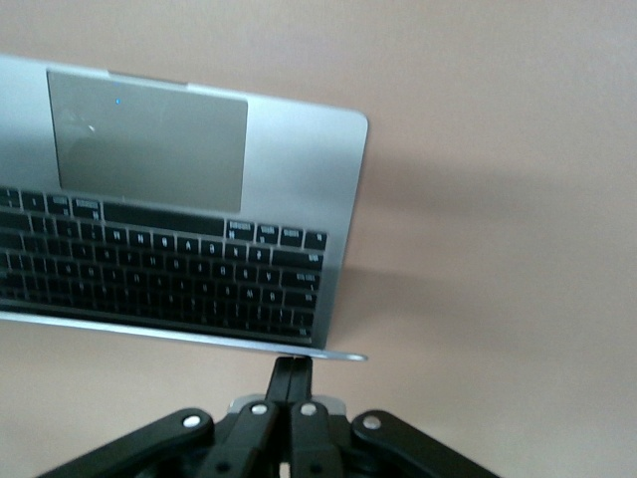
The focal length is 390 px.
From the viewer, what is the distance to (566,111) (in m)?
0.273

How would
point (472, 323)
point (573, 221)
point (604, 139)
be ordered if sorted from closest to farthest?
point (604, 139) → point (573, 221) → point (472, 323)

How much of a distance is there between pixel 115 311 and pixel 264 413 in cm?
26.8

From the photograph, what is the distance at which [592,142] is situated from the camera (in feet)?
0.923

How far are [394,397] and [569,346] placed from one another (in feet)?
0.557

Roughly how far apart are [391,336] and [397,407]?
8.9cm

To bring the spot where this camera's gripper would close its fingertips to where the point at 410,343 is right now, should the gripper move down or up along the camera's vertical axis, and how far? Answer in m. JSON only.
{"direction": "down", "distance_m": 0.034}

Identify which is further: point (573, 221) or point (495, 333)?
point (495, 333)

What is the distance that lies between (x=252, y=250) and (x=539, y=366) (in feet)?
0.956

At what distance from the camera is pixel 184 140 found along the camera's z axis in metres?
0.274

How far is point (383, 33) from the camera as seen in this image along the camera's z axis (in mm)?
254

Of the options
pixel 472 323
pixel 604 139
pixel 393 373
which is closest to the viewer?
pixel 604 139

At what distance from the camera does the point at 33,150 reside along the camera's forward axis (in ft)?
0.913

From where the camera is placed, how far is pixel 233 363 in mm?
362

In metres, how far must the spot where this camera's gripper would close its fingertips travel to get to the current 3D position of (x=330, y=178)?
0.161

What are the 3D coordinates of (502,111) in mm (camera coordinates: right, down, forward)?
(129, -92, 273)

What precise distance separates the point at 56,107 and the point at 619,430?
58.7 centimetres

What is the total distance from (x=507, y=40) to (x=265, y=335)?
0.953 feet

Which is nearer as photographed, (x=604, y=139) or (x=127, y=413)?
(x=604, y=139)

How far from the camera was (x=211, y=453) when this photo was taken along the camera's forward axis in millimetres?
91

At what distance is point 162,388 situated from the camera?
0.375 m

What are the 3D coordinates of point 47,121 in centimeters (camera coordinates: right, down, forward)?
(-19.4, -8.4, 27.1)

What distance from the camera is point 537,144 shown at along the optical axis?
0.282 meters

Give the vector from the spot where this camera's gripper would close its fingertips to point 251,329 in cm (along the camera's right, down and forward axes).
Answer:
(-5.0, 1.8, 17.3)

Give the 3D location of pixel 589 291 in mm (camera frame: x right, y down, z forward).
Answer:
(233, 44, 331)

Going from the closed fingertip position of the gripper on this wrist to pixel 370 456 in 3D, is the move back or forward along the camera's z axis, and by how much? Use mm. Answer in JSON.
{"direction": "back", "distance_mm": 61}

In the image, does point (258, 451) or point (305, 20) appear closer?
point (258, 451)
